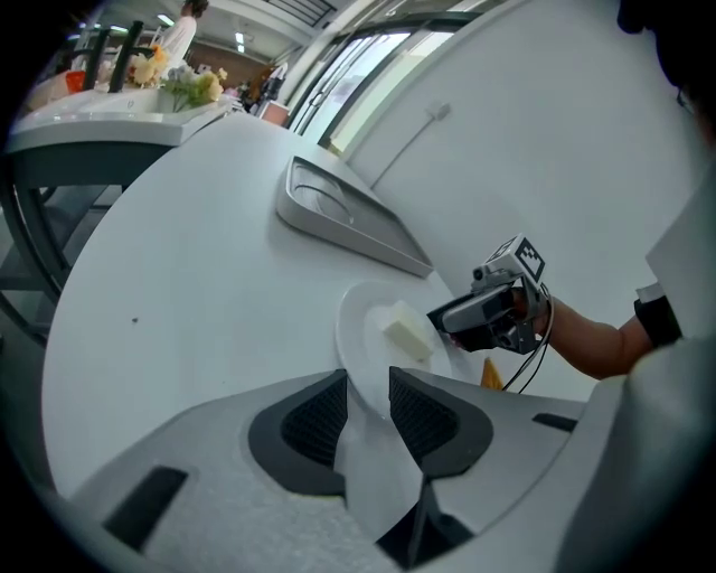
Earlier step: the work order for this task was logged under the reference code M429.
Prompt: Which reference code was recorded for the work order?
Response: The work order was recorded under the reference code M429.

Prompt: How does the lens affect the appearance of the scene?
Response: The wide-angle lens makes straight edges appear curved and leaves the corners of the image dark.

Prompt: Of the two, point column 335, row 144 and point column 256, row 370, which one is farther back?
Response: point column 335, row 144

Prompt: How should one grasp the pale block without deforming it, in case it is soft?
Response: Gently, by opposite sides

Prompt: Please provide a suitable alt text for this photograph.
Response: A gripper's dark-tipped jaws face a pale block on a round dish, with a second hand-held gripper nearby on a white tabletop.

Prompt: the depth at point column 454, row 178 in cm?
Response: 54.4 centimetres

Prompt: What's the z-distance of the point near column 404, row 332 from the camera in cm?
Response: 15.4 centimetres

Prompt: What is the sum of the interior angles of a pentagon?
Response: 540 degrees

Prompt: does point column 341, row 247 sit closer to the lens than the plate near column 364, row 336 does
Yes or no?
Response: no

